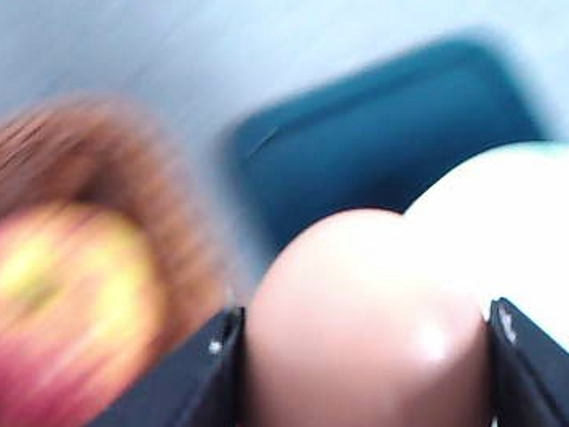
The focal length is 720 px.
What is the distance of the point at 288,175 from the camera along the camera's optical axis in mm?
348

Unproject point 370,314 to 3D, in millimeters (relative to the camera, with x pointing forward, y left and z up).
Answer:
(107, -13, -15)

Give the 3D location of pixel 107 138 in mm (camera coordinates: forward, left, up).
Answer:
(284, 66, 29)

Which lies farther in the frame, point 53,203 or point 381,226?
point 53,203

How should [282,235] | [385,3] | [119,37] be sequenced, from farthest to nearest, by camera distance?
1. [385,3]
2. [119,37]
3. [282,235]

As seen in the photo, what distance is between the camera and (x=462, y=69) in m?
0.378

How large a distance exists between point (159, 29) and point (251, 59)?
0.048m

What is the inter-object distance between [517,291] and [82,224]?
18.8 cm

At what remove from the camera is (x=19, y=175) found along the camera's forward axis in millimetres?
289

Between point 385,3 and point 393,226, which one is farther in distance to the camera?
point 385,3

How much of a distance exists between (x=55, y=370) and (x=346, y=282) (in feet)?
0.520

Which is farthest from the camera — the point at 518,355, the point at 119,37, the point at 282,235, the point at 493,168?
the point at 119,37

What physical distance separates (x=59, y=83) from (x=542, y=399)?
0.999 feet

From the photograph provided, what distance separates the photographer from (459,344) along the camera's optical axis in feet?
0.357

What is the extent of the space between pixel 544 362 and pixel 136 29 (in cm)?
30.6

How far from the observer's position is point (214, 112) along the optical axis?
1.165 ft

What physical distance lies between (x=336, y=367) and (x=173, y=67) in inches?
10.93

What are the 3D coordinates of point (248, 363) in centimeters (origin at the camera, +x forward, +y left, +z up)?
(11.7, 0.5, -2.3)

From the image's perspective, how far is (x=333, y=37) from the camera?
1.235ft

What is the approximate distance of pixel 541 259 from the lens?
12.90 inches

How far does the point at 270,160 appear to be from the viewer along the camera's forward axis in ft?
1.144

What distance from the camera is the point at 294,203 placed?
0.343 meters

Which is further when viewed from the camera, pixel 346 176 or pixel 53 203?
pixel 346 176
